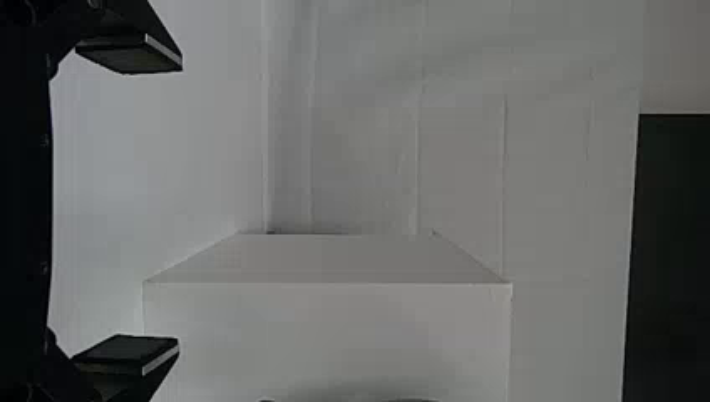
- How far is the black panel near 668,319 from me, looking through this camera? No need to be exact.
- Roughly 106 cm
